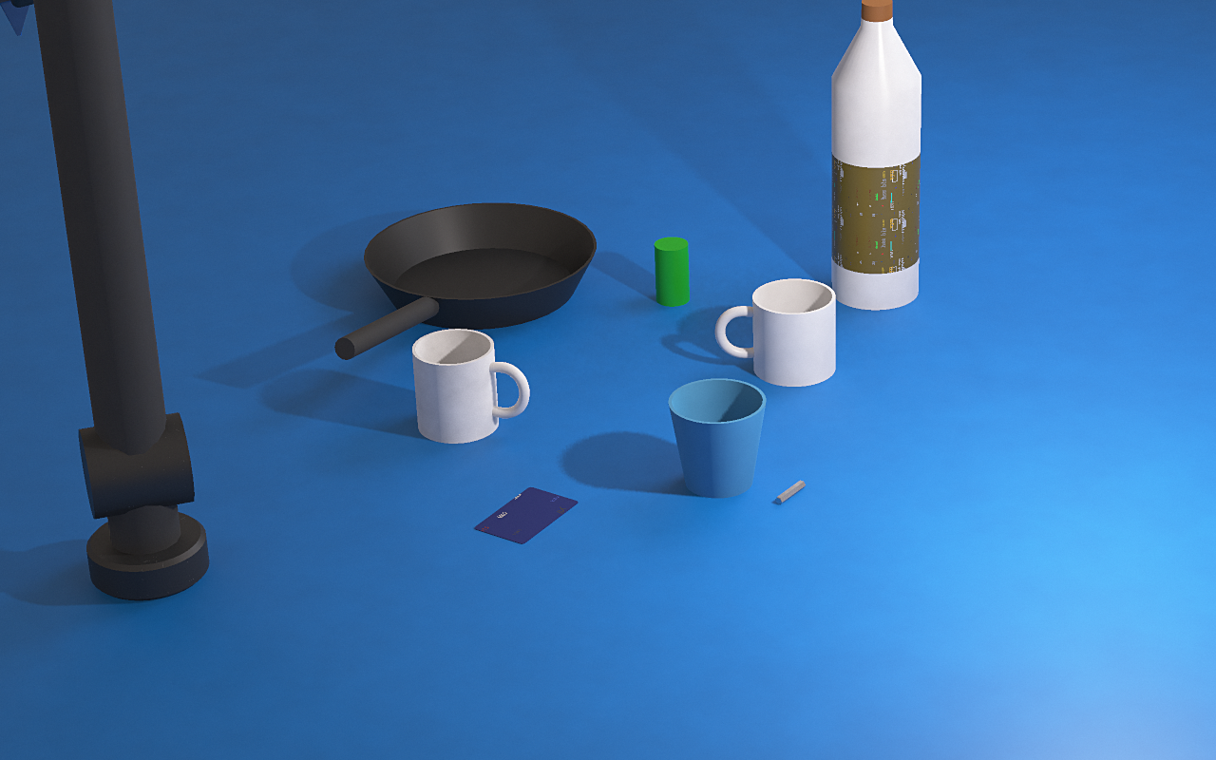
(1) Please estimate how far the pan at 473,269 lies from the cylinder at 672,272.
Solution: Around 0.23 m
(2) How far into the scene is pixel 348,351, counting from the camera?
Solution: Around 2.60 m
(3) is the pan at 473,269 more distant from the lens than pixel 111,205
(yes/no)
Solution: Yes
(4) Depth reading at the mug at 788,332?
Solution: Around 2.61 m
